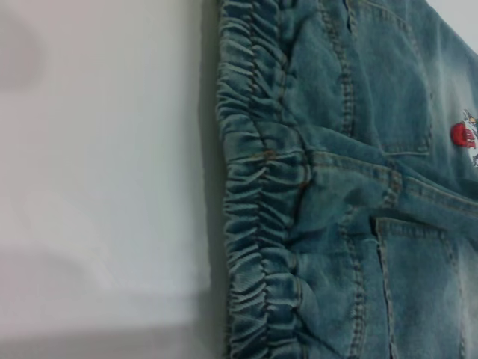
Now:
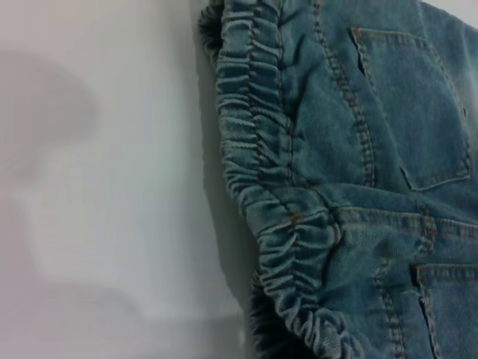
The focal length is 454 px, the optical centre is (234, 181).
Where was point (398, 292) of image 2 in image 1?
[359, 240]
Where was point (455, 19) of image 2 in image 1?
[433, 10]
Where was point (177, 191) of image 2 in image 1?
[172, 102]
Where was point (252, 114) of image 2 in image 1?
[251, 43]
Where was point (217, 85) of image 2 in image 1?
[223, 8]
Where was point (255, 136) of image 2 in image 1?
[252, 64]
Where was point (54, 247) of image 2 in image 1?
[52, 126]
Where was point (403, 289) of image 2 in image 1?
[364, 237]
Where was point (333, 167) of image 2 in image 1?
[317, 110]
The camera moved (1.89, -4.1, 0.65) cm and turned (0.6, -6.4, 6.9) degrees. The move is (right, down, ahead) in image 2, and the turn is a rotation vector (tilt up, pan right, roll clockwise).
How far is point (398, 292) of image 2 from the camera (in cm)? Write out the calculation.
Same point in image 1: (359, 240)
Lens distortion: small
Corrected for the turn = (359, 240) rotated by (-0.6, 6.4, -6.9) degrees = (422, 228)
Shift in y = 228 − 292 = -64 px
Pixels from centre = 228 − 181 = 47 px
Depth = (focal length × move down − pixels from centre × move ahead) / shift = (454 × (-4.1) − 47 × 0.65) / (-64) = (-1861.4 − 30.55) / (-64) = -1891.95 / (-64) = 29.6 cm
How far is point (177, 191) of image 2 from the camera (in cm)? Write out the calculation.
Same point in image 1: (172, 102)
Lens distortion: small
Corrected for the turn = (172, 102) rotated by (-0.6, 6.4, -6.9) degrees = (214, 113)
Shift in y = 113 − 191 = -78 px
Pixels from centre = 113 − 181 = -68 px
Depth = (focal length × move down − pixels from centre × move ahead) / shift = (454 × (-4.1) − (-68) × 0.65) / (-78) = (-1861.4 − (-44.2)) / (-78) = -1817.2 / (-78) = 23.3 cm
